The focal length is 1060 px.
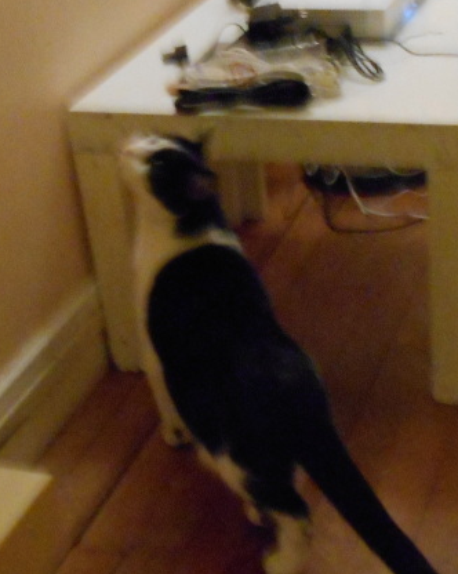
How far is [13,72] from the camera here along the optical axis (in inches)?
61.6

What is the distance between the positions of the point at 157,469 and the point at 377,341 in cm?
46

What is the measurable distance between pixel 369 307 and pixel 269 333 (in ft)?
2.10

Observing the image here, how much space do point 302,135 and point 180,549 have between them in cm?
61

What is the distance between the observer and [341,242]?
7.02ft

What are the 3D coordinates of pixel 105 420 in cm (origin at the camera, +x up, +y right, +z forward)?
(-22, -20, 172)

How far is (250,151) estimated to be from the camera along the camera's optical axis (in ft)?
5.20

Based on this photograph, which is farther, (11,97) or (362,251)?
(362,251)

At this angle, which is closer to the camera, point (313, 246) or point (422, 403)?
point (422, 403)

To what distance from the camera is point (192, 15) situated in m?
1.98

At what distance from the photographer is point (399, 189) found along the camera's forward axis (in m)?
2.28

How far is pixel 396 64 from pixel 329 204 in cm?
63

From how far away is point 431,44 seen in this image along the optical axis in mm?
1714

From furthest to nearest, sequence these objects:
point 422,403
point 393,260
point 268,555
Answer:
point 393,260 → point 422,403 → point 268,555

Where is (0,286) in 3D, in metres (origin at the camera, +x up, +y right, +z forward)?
(0.00, -0.34, 1.57)

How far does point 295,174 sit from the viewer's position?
242 cm

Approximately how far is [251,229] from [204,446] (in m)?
0.93

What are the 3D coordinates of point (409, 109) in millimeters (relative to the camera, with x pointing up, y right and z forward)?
(251, 255, 1501)

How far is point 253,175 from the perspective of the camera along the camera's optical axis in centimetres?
219

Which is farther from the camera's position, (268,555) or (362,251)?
(362,251)

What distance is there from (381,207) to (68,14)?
2.76 feet

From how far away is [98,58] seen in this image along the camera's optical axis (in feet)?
5.89

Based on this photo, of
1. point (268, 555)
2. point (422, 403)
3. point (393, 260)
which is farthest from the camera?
point (393, 260)
